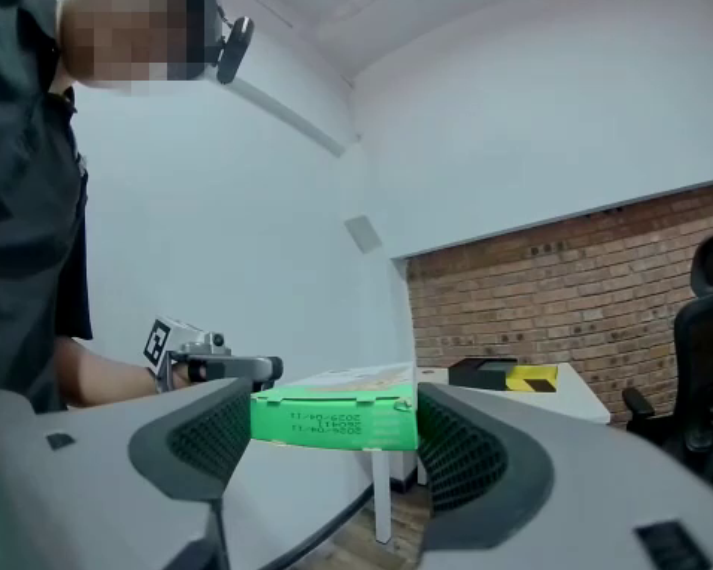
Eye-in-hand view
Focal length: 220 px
What is the true 3D distance from pixel (x=194, y=202) to pixel (x=537, y=267) in cm? A rough figure will do.
Roughly 153 centimetres.

Depth to pixel (x=249, y=264), please. In cm, please. A rough figure will do.
Roughly 79 centimetres.

Pixel (x=309, y=397) and pixel (x=284, y=120): which is further from the camera?
Pixel (x=284, y=120).

In this picture, how far from the camera is pixel (x=194, y=202) in cm? A rough figure will do.
Roughly 65 centimetres.

Judge whether pixel (x=319, y=411) lies more than 4 centimetres away from the camera.
Yes.

Tell me if pixel (x=537, y=267) is nearer to the camera than 44 centimetres.
No.

